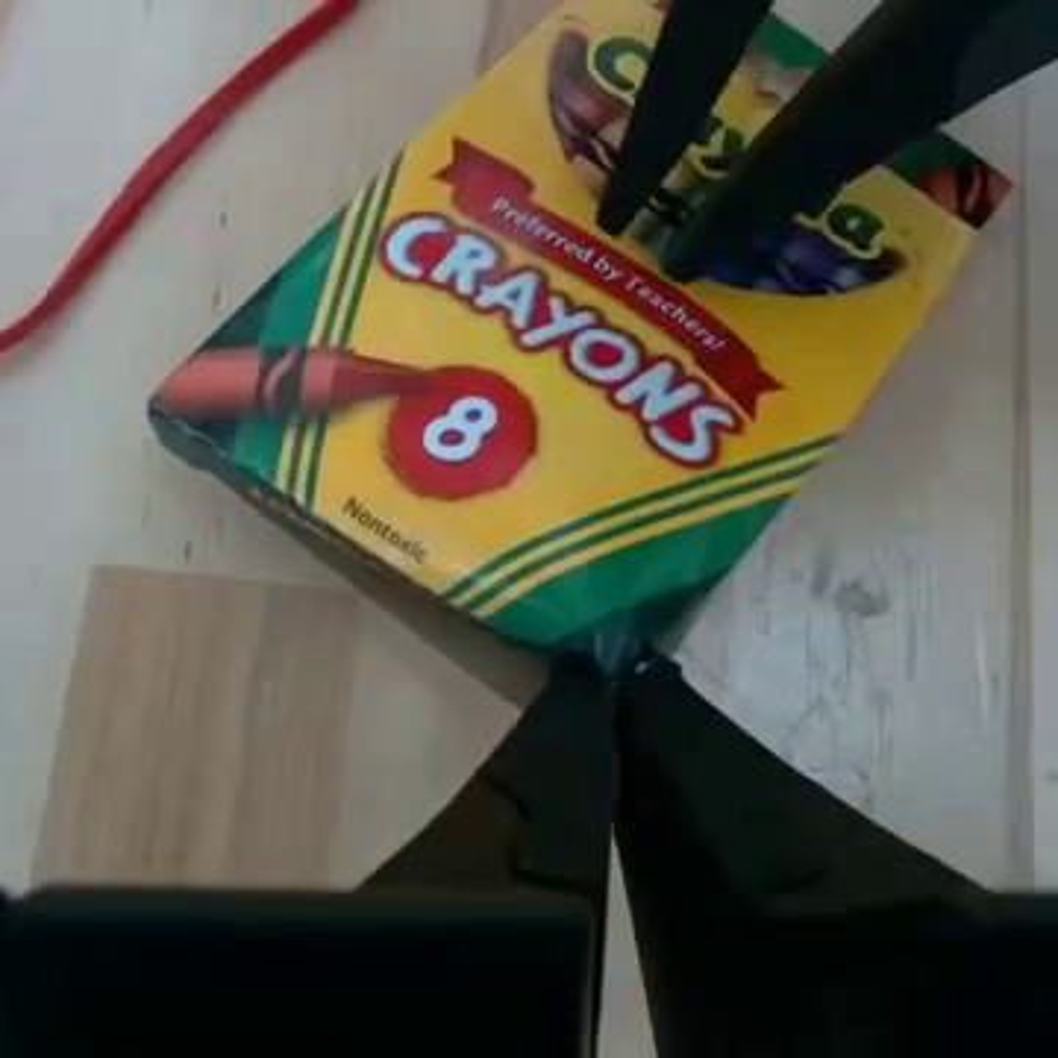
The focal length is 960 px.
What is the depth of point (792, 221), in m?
0.12
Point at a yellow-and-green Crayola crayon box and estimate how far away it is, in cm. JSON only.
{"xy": [539, 421], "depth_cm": 11.4}
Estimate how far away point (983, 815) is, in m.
0.13
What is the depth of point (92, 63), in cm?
15.2
